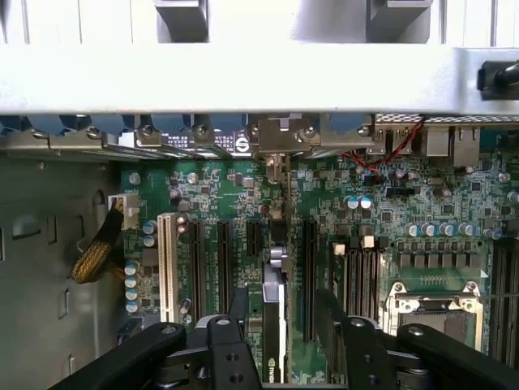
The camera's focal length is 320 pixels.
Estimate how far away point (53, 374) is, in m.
0.165
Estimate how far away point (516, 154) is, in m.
0.232
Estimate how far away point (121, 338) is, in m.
0.212
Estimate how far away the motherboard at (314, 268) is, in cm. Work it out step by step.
Actual size ≈ 28.3 cm
Edge pixels: (126, 276), (509, 261)
Apparent size = √((509 - 126)² + (276 - 261)²) = 383 px
Distance from the camera = focal length · actual size / apparent size = 320 · 28.3 / 383 = 23.6 cm
